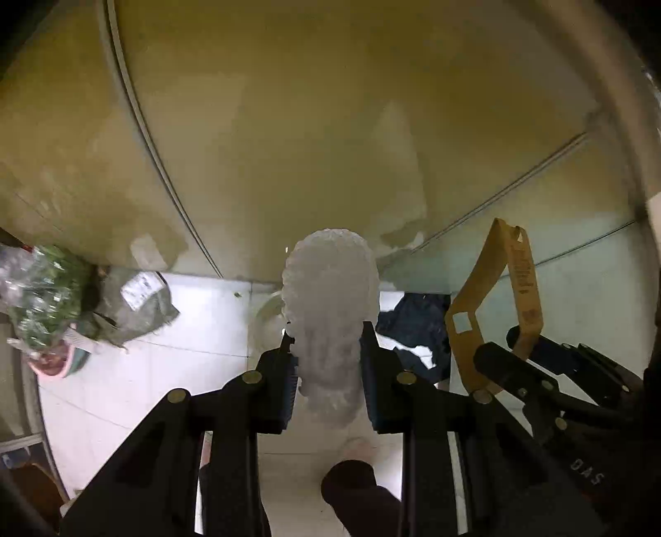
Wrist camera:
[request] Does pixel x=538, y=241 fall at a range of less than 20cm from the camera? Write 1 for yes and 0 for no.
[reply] 0
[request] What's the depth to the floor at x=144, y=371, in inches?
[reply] About 20.6in.
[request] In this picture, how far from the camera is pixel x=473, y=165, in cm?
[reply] About 18.5cm.
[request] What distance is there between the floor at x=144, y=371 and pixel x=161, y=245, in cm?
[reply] About 41.3cm.
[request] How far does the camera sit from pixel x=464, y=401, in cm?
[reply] About 6.3cm.
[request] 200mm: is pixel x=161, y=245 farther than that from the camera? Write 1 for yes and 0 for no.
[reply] 1
